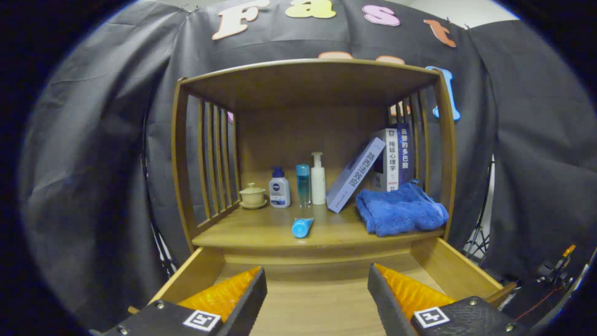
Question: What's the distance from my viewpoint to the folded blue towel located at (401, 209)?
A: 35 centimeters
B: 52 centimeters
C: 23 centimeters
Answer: A: 35 centimeters

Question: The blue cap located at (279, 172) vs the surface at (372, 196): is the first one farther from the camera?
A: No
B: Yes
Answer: B: Yes

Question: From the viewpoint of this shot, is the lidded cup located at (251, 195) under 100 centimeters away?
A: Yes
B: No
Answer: A: Yes

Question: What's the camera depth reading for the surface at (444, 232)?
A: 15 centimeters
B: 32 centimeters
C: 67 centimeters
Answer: B: 32 centimeters

